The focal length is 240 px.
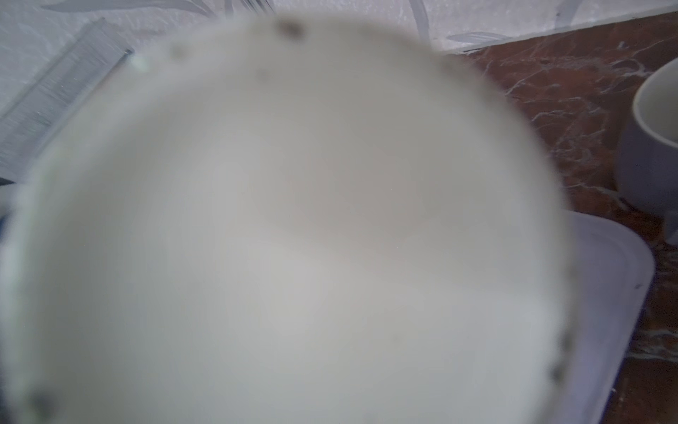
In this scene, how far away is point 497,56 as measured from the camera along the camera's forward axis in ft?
1.18

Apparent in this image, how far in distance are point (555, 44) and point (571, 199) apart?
8.69 inches

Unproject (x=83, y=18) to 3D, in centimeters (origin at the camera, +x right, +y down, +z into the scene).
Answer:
(-46.7, -34.8, 45.4)

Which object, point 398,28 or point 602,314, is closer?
point 602,314

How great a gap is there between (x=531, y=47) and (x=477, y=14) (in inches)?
4.27

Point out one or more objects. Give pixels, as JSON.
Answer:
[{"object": "white mug", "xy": [285, 238]}]

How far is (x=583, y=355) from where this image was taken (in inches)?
7.19

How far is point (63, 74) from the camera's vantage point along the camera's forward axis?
1.468 feet

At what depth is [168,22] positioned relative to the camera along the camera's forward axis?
20.94 inches

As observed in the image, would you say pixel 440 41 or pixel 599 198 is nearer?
pixel 599 198

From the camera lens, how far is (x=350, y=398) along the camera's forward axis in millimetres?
64

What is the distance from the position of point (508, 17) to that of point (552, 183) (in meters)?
0.29

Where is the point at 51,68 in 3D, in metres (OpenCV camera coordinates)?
(-0.514, -0.252, 0.439)

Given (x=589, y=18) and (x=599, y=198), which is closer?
(x=599, y=198)

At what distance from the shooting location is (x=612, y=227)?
19.9 centimetres

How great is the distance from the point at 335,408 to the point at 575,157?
12.71 inches

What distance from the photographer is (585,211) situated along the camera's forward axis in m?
0.22

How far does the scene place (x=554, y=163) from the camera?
0.837 ft
